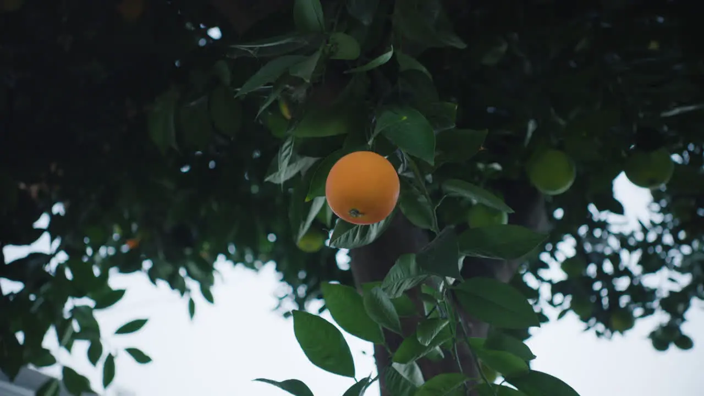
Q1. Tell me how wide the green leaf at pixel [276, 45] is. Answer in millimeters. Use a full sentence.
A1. The span of the green leaf at pixel [276, 45] from edge to edge is 42 mm.

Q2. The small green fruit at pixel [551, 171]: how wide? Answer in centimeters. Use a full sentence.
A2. The physical width of the small green fruit at pixel [551, 171] comes out to 7.0 cm.

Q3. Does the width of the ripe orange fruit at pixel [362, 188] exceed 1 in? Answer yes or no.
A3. Yes.

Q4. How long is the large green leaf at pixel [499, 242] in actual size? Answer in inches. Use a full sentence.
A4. From one end to the other, the large green leaf at pixel [499, 242] is roughly 3.1 in.

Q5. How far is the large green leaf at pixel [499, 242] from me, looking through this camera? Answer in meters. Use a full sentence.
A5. The large green leaf at pixel [499, 242] is at a depth of 0.734 m.

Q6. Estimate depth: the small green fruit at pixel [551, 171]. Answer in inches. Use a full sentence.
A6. The small green fruit at pixel [551, 171] is at a depth of 48.8 in.

